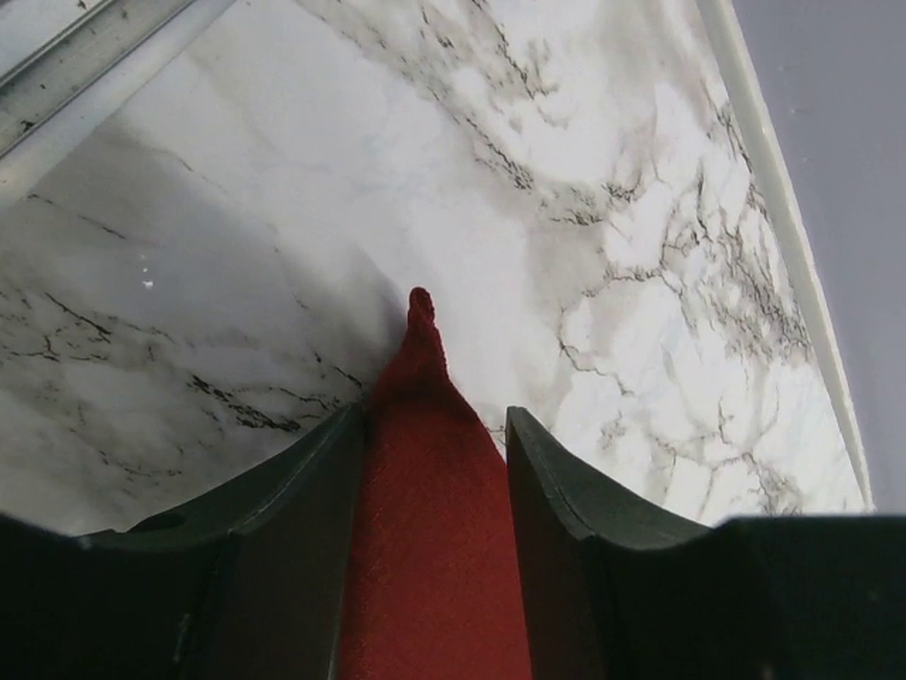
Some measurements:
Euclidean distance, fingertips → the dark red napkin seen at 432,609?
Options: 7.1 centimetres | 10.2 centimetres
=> 7.1 centimetres
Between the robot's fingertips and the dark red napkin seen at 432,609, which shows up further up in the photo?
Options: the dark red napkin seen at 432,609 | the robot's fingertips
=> the robot's fingertips
